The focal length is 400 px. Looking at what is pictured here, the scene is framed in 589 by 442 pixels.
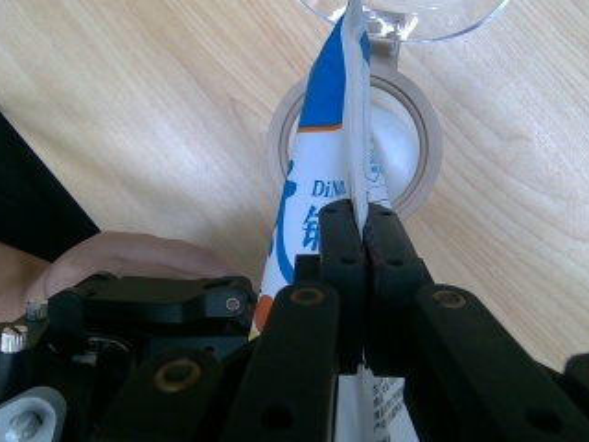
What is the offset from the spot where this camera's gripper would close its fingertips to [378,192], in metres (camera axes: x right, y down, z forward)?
(0.011, -0.016, 0.016)

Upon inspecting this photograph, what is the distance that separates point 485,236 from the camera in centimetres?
25.5

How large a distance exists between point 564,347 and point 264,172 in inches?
9.14

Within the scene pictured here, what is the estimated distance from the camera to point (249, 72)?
0.278m

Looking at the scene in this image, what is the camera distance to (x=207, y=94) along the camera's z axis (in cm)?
28.4

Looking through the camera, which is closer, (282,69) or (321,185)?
(321,185)

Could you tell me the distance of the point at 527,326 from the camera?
25.4cm

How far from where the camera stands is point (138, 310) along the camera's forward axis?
139 millimetres

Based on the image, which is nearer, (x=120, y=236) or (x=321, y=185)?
(x=321, y=185)

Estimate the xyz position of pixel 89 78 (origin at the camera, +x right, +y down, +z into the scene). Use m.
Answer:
(-0.149, -0.104, 0.301)

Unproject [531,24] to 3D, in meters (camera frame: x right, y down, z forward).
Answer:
(0.149, -0.124, 0.241)

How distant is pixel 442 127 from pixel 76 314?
22.6cm

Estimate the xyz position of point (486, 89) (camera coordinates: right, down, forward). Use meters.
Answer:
(0.124, -0.085, 0.249)

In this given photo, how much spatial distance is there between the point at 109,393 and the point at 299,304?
0.343 ft

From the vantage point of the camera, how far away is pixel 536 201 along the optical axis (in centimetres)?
24.8

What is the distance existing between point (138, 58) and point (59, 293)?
0.694 feet

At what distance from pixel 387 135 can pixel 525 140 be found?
126 millimetres

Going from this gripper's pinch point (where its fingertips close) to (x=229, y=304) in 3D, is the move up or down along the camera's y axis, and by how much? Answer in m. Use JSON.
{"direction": "down", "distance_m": 0.023}

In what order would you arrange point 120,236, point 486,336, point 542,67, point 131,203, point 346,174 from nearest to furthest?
point 486,336 < point 346,174 < point 120,236 < point 542,67 < point 131,203

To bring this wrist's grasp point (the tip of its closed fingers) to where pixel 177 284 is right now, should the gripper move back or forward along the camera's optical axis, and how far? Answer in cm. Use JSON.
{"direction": "forward", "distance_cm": 3.9}

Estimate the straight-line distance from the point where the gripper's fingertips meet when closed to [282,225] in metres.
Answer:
0.034

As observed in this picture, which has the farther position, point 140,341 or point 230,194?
point 230,194

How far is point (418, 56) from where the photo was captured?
10.06 inches

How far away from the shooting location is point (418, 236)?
264 millimetres

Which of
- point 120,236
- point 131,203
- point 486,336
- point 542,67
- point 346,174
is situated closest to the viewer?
point 486,336

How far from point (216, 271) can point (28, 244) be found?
0.252 meters

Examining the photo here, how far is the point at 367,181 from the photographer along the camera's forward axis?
0.380 ft
